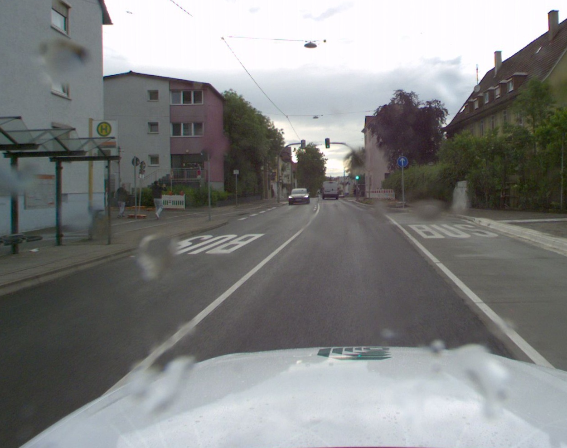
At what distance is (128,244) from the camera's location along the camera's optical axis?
39.2ft

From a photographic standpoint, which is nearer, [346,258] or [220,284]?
[220,284]

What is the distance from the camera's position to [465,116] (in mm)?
41076

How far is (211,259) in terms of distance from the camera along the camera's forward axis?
975cm

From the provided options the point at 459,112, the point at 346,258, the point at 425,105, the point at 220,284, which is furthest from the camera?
the point at 459,112

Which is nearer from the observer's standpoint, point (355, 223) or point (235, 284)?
point (235, 284)

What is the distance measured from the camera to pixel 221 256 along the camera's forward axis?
996 centimetres

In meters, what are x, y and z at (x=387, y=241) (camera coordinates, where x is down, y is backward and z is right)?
(0.44, -11.34, 2.80)

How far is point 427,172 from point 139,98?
24473mm

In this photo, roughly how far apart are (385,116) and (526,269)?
40551 mm

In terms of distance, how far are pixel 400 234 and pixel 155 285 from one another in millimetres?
7734

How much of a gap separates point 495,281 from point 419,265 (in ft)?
5.59

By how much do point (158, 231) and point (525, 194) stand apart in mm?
15099

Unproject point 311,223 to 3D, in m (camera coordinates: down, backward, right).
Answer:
(-0.06, -17.65, 1.22)

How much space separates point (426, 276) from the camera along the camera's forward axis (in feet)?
23.2

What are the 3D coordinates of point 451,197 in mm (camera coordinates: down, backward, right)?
(-1454, -24015, 9722)

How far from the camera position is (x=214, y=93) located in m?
40.0

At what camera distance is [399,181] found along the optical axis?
38610mm

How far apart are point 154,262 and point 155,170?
98.3ft

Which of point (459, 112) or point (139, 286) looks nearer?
point (139, 286)

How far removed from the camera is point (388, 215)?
2057cm

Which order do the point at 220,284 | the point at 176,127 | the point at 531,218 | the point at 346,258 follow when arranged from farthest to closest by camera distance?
the point at 176,127
the point at 531,218
the point at 346,258
the point at 220,284

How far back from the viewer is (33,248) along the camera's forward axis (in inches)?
477
